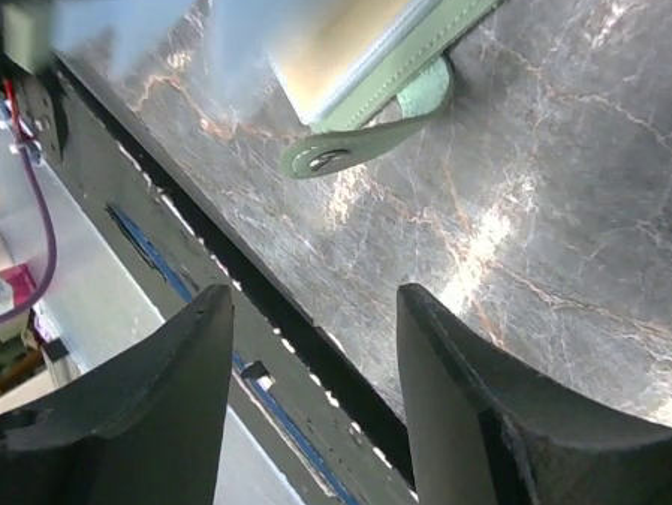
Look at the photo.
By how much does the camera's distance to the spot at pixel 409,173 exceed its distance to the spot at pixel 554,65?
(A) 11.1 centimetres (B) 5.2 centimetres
(B) 5.2 centimetres
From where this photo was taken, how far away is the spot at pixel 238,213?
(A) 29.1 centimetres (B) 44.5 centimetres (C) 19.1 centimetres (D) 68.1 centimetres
(A) 29.1 centimetres
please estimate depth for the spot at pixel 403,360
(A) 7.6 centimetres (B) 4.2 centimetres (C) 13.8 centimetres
(C) 13.8 centimetres
